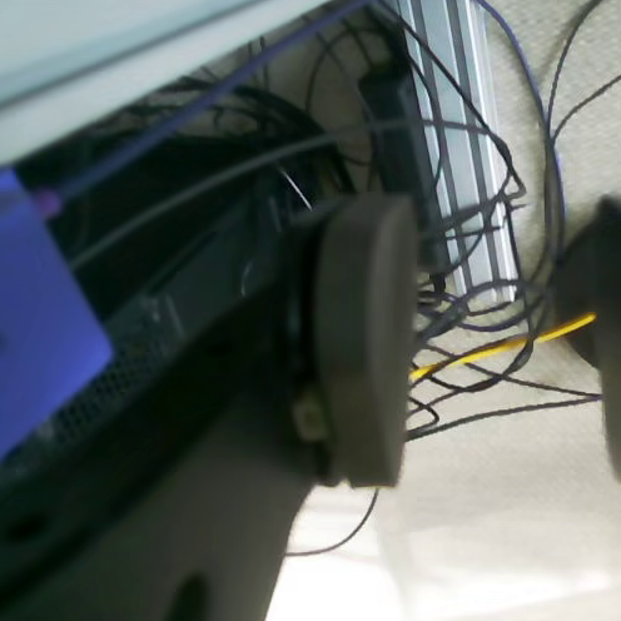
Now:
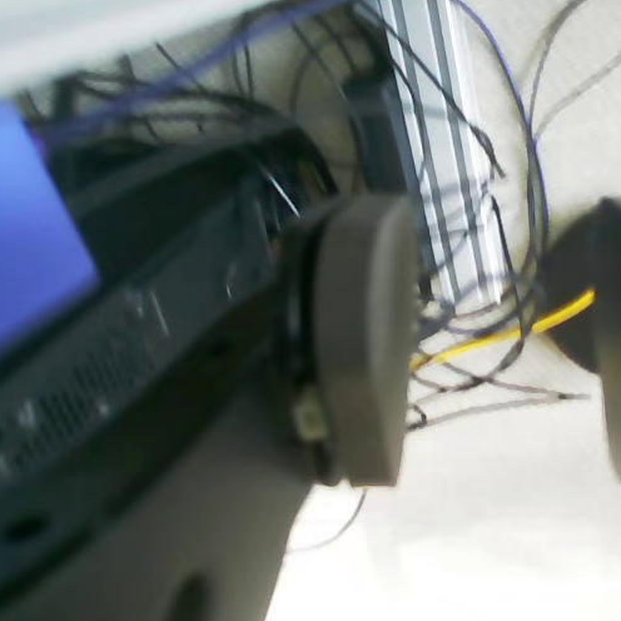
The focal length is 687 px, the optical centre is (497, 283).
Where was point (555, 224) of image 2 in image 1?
[571, 225]
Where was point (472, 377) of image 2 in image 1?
[490, 377]
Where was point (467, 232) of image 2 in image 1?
[482, 232]
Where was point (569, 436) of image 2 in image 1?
[579, 433]
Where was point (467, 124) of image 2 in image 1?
[484, 123]
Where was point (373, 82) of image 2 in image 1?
[390, 78]
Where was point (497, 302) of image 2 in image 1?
[511, 301]
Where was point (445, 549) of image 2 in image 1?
[453, 539]
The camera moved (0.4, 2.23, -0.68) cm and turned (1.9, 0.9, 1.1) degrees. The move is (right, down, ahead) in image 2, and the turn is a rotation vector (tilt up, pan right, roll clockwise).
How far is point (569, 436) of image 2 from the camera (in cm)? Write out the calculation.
In image 1: (579, 433)
Lens distortion: small
Corrected for the turn = (579, 433) rotated by (-1.9, -0.9, -1.1) degrees = (572, 455)
Parallax in y = 455 - 436 = 19 px
Pixels from centre = 455 - 283 = 172 px
Depth = (focal length * move down - pixels from centre * move ahead) / parallax = (687 * 2.23 - 172 * (-0.68)) / 19 = (1532.01 - (-116.96)) / 19 = 1648.97 / 19 = 86.8 cm
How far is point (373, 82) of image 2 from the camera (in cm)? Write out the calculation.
In image 1: (390, 78)
Lens distortion: small
Corrected for the turn = (390, 78) rotated by (-1.9, -0.9, -1.1) degrees = (376, 104)
Parallax in y = 104 - 82 = 22 px
Pixels from centre = 104 - 283 = -179 px
Depth = (focal length * move down - pixels from centre * move ahead) / parallax = (687 * 2.23 - (-179) * (-0.68)) / 22 = (1532.01 - 121.72) / 22 = 1410.29 / 22 = 64.1 cm
